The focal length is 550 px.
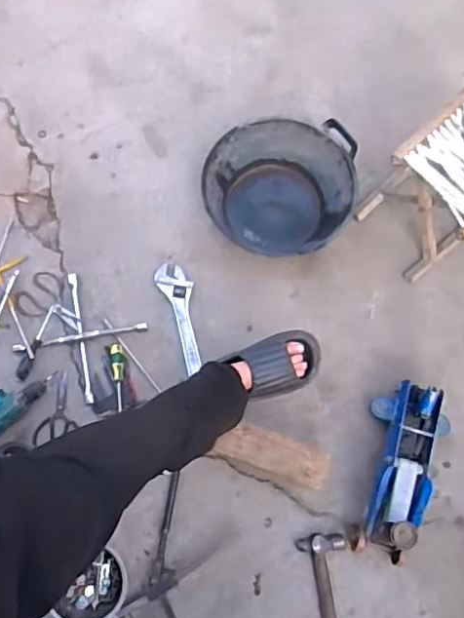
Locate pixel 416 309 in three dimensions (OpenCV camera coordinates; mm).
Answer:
(461, 5, 1451)

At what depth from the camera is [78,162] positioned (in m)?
1.50

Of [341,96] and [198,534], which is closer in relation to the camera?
[198,534]

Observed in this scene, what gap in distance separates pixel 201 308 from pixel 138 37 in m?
0.82

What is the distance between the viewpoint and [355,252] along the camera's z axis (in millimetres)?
1474

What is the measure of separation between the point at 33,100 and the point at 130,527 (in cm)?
117.2

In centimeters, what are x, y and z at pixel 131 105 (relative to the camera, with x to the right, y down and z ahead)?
(-28.4, -56.0, 154.2)

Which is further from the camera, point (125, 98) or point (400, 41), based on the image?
point (400, 41)

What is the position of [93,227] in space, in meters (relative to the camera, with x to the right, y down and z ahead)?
(-0.373, -0.215, 1.453)

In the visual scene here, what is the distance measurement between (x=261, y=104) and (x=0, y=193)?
75.2 cm

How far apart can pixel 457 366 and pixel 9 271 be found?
3.799 ft

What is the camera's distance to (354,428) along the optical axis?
1.33 metres

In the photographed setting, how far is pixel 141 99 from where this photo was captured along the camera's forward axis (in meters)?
1.55

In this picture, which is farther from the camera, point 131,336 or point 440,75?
point 440,75

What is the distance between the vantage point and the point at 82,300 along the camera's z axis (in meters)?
1.38

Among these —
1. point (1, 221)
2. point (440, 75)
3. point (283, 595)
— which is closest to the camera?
point (283, 595)

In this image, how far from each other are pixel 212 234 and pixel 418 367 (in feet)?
2.01

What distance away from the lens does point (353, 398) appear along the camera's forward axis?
1351mm

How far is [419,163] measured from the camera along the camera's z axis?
1.26m

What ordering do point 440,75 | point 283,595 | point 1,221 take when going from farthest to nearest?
point 440,75
point 1,221
point 283,595

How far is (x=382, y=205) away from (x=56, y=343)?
35.95 inches

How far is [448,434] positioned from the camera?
134.8 cm

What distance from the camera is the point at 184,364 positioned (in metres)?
1.35
